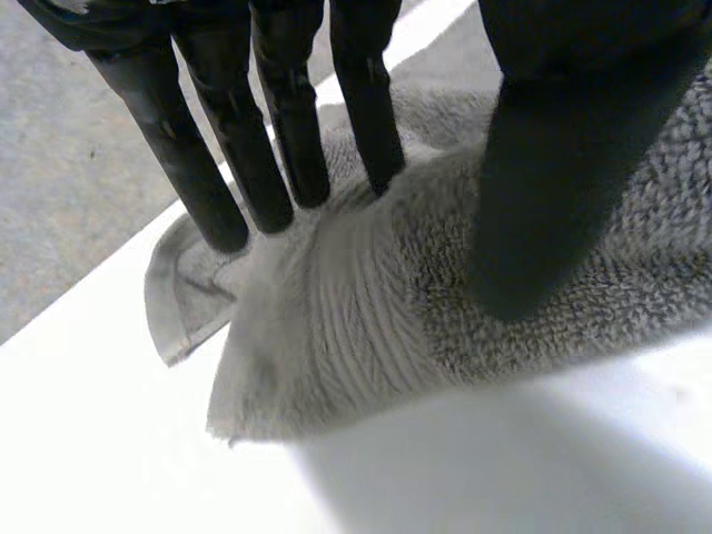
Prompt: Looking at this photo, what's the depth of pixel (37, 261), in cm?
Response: ~50.4 cm

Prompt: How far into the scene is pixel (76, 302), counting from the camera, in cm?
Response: ~47.5 cm

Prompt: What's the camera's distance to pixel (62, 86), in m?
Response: ~0.475 m

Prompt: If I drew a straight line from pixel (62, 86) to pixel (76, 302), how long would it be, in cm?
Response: ~23.8 cm

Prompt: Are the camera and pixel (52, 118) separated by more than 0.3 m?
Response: yes

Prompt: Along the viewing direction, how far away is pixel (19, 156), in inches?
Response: ~18.6 in

